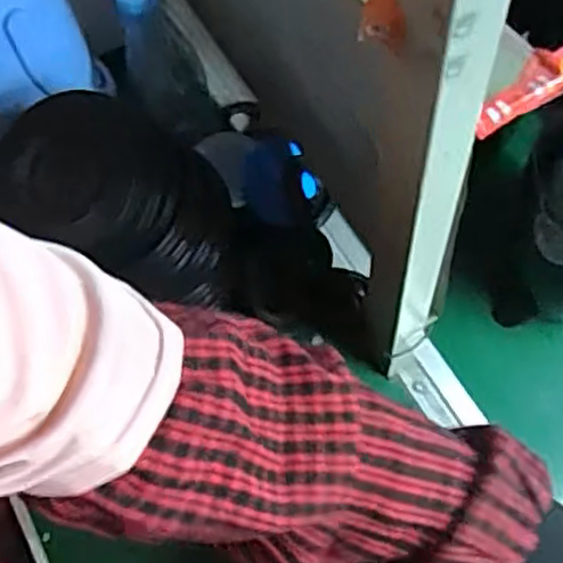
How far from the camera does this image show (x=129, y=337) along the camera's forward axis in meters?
0.30

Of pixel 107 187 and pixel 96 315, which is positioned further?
pixel 107 187

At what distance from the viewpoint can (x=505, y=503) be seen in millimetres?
379

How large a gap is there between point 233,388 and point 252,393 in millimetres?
23

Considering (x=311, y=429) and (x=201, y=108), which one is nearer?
(x=311, y=429)

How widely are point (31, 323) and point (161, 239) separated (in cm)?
25.9

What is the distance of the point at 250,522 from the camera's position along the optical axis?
1.085ft

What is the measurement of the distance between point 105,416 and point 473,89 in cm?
21.1

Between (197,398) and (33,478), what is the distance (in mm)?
69

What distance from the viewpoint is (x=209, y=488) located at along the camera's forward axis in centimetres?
32.3

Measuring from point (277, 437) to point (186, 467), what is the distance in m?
0.06

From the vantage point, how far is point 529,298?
65.3cm

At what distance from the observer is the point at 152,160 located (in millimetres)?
555

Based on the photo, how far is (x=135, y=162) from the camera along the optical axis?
554 millimetres

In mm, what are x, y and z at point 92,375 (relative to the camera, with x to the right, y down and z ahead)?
(-70, 35, 284)

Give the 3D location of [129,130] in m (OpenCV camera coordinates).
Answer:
(-0.107, -0.106, 0.540)

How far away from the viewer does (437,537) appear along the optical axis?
38.4 cm

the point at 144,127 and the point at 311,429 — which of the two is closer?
the point at 311,429

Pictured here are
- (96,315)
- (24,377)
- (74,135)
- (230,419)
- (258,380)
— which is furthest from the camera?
(74,135)

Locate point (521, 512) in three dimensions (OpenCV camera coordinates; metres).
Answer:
(0.120, 0.115, 0.380)

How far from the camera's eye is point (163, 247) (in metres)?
0.53

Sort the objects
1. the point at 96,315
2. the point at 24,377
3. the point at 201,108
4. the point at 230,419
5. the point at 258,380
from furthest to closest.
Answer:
the point at 201,108
the point at 258,380
the point at 230,419
the point at 96,315
the point at 24,377

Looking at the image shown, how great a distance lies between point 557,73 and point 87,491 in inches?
11.44
